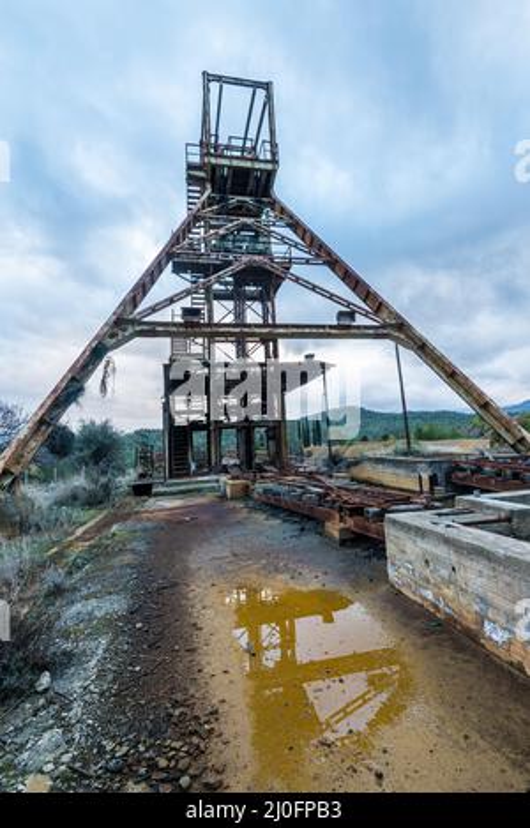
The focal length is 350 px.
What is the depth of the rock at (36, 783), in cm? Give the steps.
Endpoints: (24, 784), (52, 784)
True span ≈ 15.2 cm
Span in the image = 52 - 24 = 28 px
Distance from the camera = focal length · true span / span in the image = 350 · 15.2 / 28 = 190.0 cm
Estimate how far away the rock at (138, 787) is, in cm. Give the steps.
Endpoints: (124, 787), (149, 787)
True span ≈ 13.6 cm
Span in the image = 149 - 124 = 25 px
Distance from the camera = focal length · true span / span in the image = 350 · 13.6 / 25 = 190.4 cm
